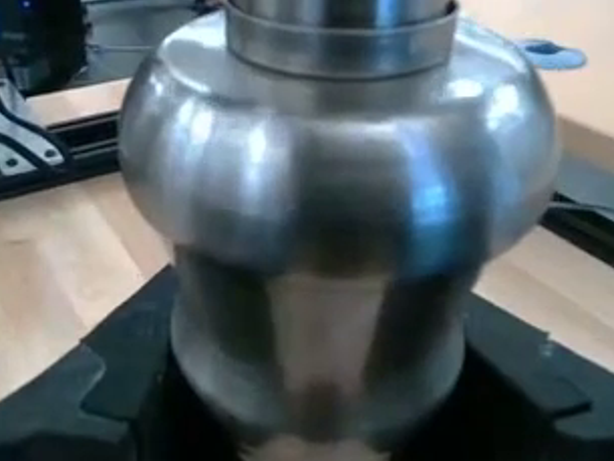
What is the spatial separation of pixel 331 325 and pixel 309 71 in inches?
0.94

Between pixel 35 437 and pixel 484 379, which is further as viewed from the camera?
pixel 484 379

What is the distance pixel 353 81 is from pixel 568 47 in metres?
0.623

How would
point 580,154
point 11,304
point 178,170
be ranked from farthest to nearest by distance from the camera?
point 580,154 → point 11,304 → point 178,170

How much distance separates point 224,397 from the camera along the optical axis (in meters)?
0.071

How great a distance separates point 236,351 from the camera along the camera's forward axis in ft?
0.223

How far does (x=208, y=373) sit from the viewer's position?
0.234ft

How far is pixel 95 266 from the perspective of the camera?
1.381 ft

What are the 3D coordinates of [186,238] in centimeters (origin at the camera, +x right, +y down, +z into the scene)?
(-1.2, 0.1, 6.2)

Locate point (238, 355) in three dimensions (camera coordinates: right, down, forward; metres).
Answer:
(-0.007, 0.013, 0.068)

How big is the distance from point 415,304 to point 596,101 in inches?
19.51

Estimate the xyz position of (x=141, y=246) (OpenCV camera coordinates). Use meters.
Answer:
(-0.114, 0.011, 0.441)

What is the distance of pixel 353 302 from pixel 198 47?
0.030 metres

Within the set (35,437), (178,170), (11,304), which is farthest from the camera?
(11,304)

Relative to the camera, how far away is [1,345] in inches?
14.03

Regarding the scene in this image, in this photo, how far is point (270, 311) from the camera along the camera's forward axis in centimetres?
6.3

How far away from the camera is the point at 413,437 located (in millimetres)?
76

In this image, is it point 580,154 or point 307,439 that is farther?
point 580,154

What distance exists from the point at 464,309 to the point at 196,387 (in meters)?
0.031

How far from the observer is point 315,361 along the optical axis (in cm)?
6.6

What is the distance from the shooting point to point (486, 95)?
63 mm

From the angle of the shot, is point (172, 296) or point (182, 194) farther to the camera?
point (172, 296)
